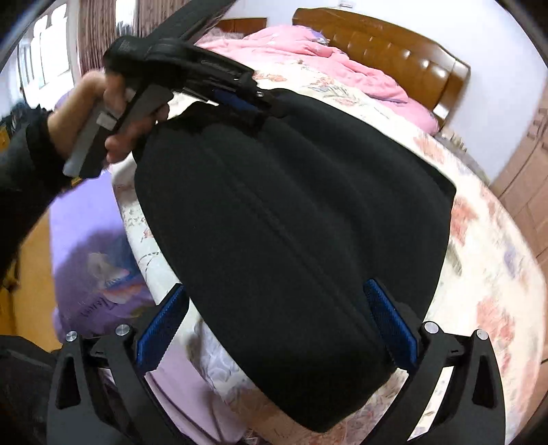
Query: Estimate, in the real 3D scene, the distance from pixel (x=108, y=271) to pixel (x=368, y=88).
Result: 116.3 centimeters
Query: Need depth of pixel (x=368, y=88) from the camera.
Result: 79.7 centimeters
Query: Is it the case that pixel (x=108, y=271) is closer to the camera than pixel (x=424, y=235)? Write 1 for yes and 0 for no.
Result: 0
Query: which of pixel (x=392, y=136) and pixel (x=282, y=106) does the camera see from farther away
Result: pixel (x=392, y=136)
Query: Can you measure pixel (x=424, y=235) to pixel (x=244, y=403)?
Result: 18.8 centimeters
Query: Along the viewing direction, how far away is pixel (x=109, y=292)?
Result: 21.7 centimeters
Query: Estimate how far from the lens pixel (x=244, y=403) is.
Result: 9.7 centimeters
